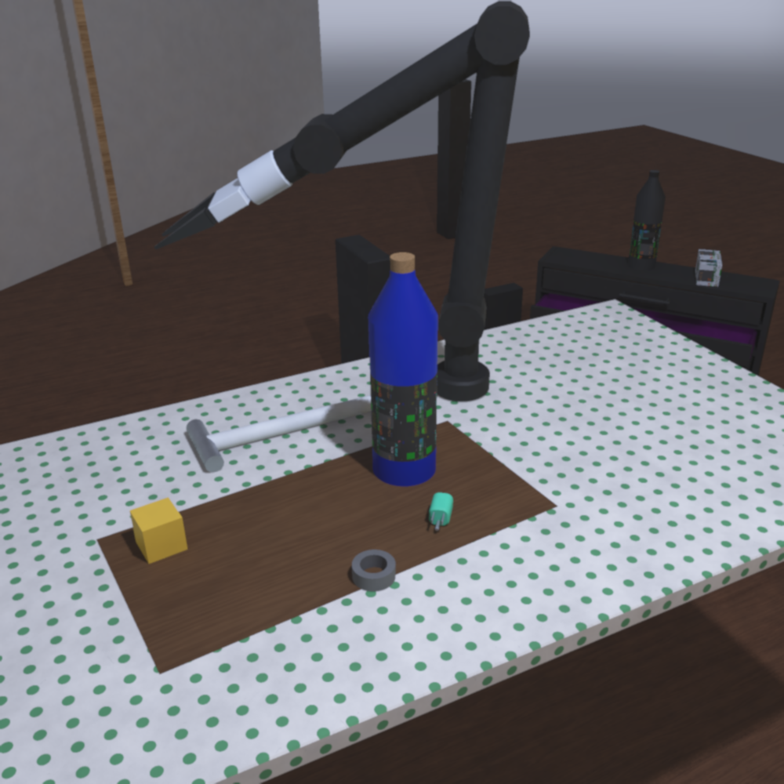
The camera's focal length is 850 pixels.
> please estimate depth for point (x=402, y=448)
1116 mm
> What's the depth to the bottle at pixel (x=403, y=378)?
1065 mm
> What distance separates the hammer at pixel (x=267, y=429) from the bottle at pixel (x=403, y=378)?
276 mm
